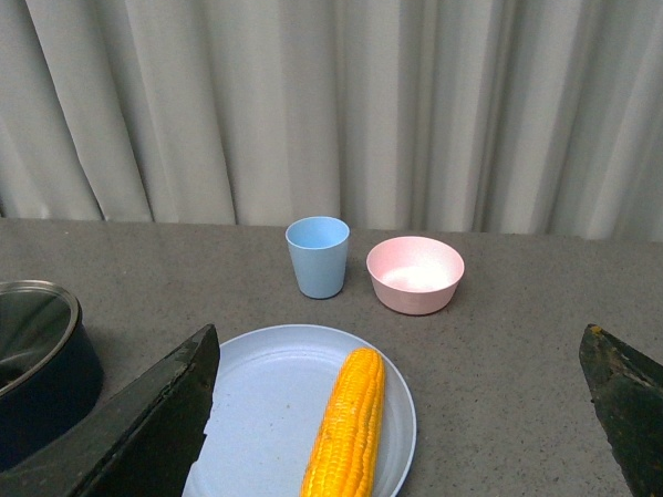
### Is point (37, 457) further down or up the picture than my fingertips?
Point (37, 457) is further down in the picture.

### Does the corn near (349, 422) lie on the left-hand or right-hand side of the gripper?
The answer is left.

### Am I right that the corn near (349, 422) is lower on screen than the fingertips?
Yes.

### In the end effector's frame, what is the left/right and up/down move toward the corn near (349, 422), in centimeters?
Move 1.3 cm to the left and 22.7 cm down.

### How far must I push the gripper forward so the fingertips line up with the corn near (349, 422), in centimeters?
The corn near (349, 422) is 14.8 cm ahead.

